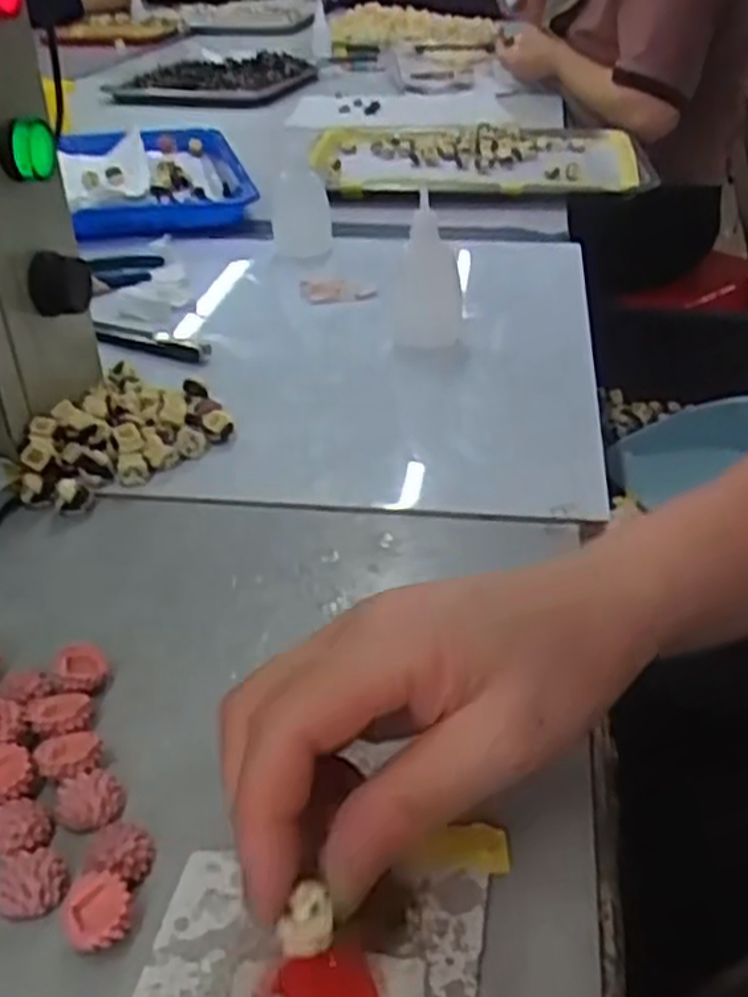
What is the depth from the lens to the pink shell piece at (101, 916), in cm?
25.6
